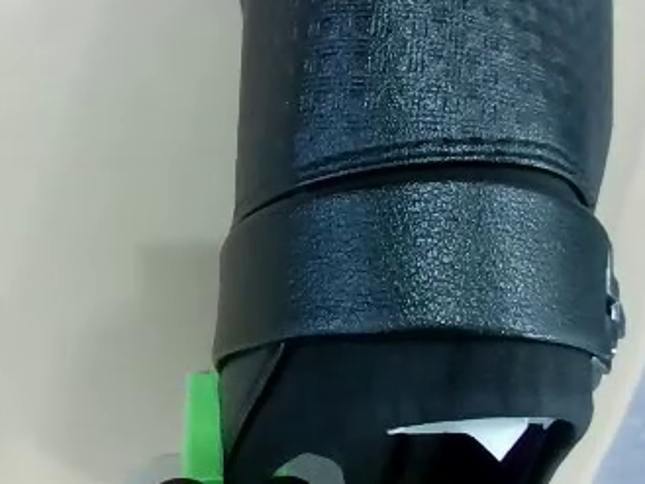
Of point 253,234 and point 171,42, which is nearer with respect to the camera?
point 253,234

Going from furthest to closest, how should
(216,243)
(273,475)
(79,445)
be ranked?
(79,445) → (216,243) → (273,475)

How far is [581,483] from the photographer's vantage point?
0.792ft

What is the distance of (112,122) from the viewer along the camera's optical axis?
0.173 m

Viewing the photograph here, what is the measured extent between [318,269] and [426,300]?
17 millimetres

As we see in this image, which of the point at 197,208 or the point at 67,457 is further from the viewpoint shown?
the point at 67,457

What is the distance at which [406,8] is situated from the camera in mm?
109

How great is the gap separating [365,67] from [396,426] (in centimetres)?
5.4

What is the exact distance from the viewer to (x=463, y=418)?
0.093 metres

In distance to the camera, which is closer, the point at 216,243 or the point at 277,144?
the point at 277,144

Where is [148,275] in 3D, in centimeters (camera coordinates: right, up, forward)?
(-4.8, -0.9, 19.1)

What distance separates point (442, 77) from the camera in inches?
4.19

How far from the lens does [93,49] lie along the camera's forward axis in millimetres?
165

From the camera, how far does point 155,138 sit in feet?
0.576

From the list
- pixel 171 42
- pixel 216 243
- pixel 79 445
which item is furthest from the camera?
pixel 79 445

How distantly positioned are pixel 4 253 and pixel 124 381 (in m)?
0.052

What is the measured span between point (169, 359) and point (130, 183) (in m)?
0.055

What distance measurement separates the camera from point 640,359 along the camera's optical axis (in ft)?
0.730

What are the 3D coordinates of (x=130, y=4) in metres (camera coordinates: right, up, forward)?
(-0.046, 0.058, 0.161)

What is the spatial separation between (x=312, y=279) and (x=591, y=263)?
43 mm

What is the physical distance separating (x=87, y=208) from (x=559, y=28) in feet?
0.414

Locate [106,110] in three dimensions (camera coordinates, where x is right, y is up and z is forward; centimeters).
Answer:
(-5.4, 3.3, 17.1)

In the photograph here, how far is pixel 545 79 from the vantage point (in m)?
0.110
